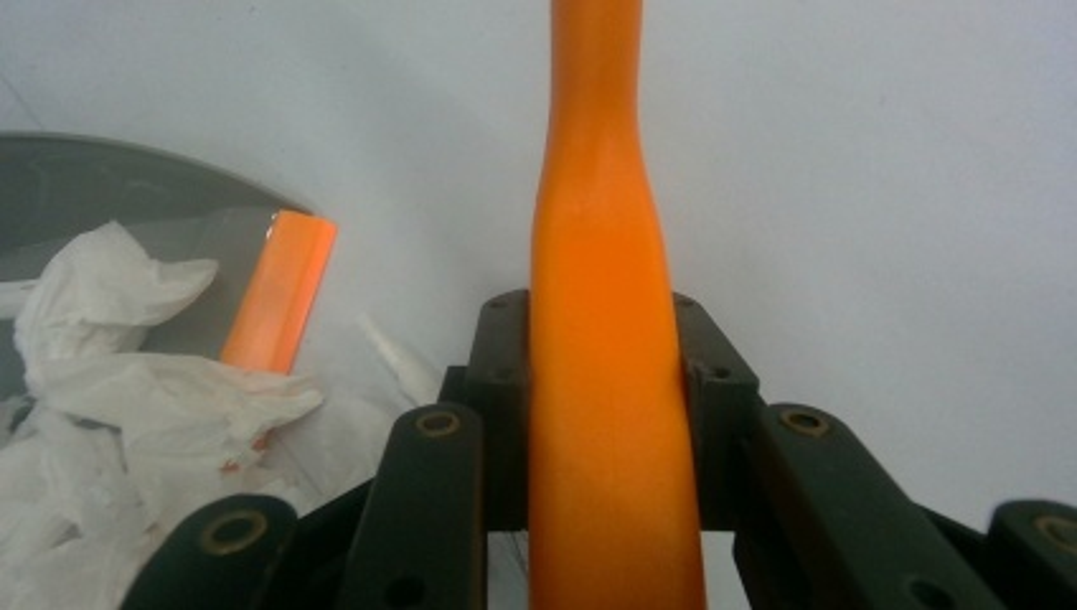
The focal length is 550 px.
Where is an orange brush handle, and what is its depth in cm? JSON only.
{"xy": [615, 517], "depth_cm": 7.3}
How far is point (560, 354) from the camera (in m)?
0.09
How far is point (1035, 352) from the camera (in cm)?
14.9
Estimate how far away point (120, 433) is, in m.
0.14
